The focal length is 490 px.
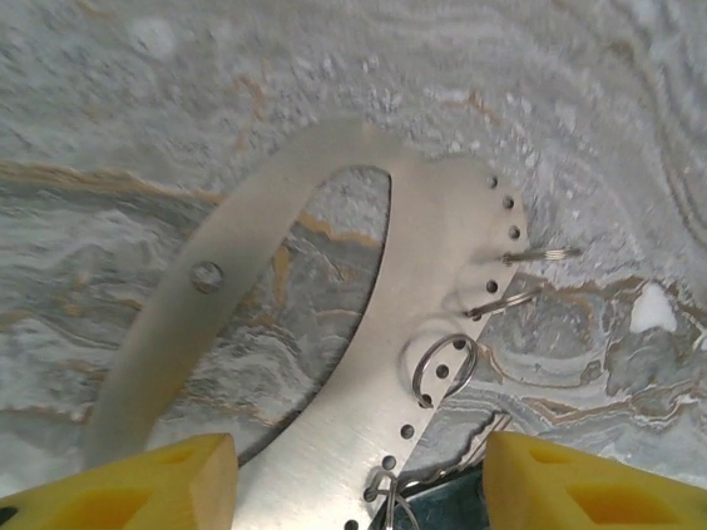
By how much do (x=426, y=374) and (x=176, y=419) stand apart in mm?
70

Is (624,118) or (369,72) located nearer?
(369,72)

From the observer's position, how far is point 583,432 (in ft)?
0.54

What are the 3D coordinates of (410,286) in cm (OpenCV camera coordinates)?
(1.7, 0.6, 14.4)

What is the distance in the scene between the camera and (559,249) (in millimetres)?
161

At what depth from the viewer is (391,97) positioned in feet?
0.47

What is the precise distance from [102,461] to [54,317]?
0.04m

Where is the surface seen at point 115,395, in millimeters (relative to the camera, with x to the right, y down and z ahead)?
(-59, 32, 120)

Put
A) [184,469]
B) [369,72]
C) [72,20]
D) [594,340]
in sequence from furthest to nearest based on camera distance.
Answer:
1. [594,340]
2. [369,72]
3. [72,20]
4. [184,469]

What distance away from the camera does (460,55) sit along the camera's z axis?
0.15 m

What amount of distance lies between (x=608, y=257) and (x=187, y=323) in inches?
5.41

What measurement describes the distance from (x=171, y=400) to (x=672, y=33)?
0.21 meters

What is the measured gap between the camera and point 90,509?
69 mm

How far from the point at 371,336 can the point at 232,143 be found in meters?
0.07

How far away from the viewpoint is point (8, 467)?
0.368 ft

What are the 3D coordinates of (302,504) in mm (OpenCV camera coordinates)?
(-14, 66, 134)

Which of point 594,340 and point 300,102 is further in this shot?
point 594,340

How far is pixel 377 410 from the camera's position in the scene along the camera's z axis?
0.14 metres

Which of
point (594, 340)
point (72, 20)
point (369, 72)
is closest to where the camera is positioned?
point (72, 20)

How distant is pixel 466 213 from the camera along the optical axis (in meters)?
0.15

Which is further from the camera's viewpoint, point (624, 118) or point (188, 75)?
point (624, 118)

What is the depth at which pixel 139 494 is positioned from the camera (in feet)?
0.23
